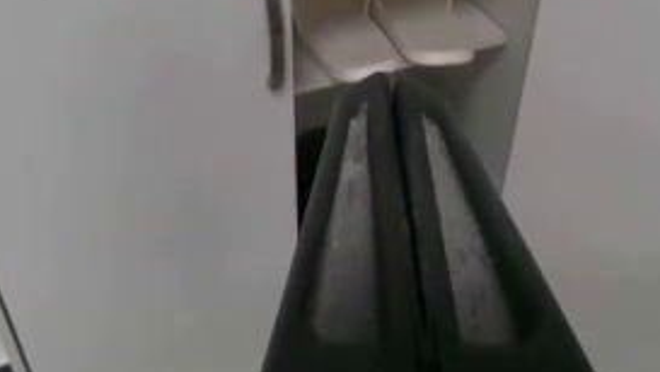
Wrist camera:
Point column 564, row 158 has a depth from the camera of seventy-six centimetres.
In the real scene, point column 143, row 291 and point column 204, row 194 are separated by eleven centimetres, point to point.
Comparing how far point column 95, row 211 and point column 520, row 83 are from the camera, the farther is point column 520, row 83.
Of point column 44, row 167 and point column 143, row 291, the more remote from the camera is point column 143, row 291.
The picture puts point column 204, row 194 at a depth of sixty-three centimetres.
